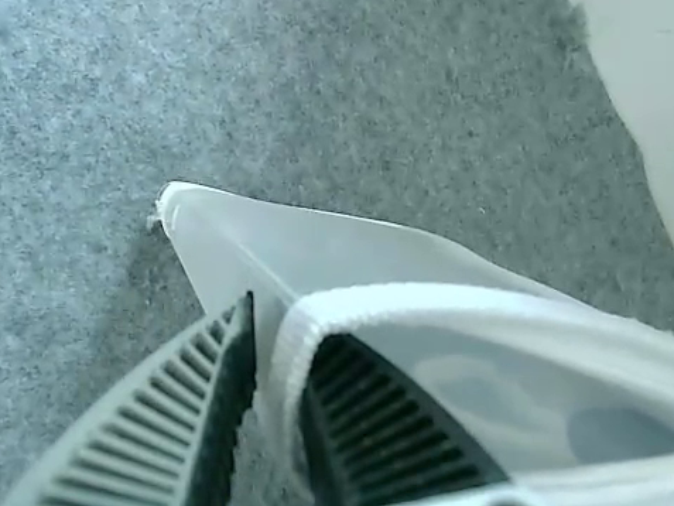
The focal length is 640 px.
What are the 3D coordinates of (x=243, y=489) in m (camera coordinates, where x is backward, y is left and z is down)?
(-0.285, 0.042, 0.105)

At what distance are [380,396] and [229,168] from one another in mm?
227

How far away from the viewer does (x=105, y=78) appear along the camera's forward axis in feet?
0.96

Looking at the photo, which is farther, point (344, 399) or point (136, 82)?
point (136, 82)

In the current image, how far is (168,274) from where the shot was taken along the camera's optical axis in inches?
11.39

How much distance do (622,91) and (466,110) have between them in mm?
134

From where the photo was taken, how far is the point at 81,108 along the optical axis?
11.29 inches

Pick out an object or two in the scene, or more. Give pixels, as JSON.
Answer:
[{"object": "pouch", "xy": [440, 272]}]

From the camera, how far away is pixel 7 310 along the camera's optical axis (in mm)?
262

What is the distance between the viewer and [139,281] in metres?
0.28

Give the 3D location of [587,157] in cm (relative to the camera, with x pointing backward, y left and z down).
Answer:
(-41.6, -16.2, -6.2)

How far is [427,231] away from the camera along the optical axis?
0.36 meters

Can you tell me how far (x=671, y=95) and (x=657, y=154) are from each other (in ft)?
0.13

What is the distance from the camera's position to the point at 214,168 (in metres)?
0.31

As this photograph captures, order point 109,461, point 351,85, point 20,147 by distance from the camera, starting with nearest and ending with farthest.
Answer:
point 109,461, point 20,147, point 351,85

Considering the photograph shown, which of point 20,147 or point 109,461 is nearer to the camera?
point 109,461

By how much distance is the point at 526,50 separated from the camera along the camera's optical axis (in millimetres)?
414

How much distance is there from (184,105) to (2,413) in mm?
158
